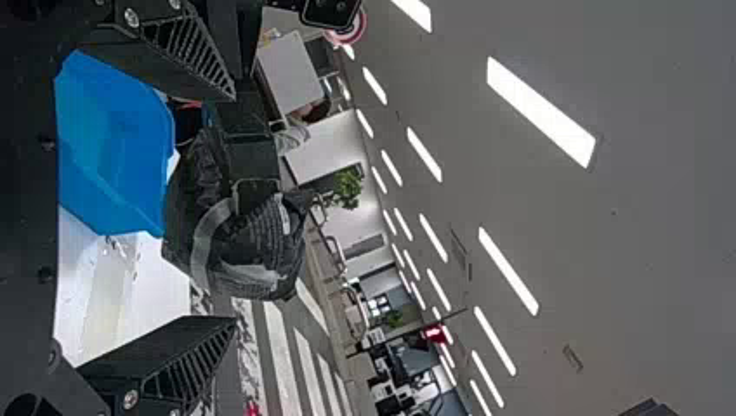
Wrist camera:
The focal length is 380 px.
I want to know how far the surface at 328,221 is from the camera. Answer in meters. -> 8.70 metres
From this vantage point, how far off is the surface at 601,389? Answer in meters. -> 3.57 metres
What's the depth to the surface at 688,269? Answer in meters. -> 2.13 metres
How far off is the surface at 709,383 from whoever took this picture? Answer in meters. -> 2.30 metres
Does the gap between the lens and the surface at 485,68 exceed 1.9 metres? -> Yes
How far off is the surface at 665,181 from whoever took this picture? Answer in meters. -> 2.07 metres
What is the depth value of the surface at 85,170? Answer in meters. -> 0.40 metres
